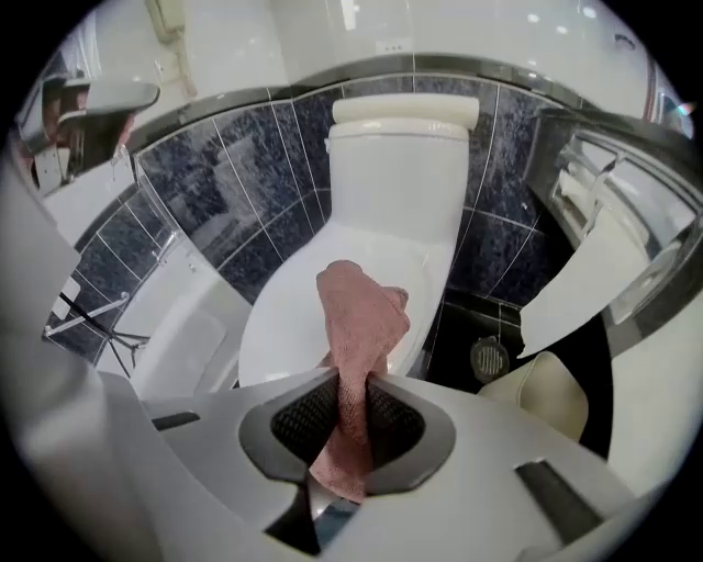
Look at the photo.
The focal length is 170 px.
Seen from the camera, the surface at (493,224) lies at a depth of 47 cm.
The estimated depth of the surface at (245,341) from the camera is 28 cm.
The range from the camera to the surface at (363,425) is 9 cm.
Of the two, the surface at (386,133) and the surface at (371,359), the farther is the surface at (386,133).
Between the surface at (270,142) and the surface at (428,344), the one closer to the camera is the surface at (270,142).
